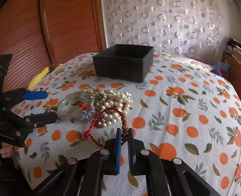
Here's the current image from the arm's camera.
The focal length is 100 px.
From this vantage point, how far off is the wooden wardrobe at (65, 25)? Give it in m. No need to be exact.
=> 0.72 m
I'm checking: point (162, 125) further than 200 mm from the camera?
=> nope
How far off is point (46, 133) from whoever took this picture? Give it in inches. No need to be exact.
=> 6 in
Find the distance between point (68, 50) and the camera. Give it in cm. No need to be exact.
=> 87 cm
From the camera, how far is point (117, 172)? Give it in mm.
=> 61 mm
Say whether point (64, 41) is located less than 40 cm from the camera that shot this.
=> nope
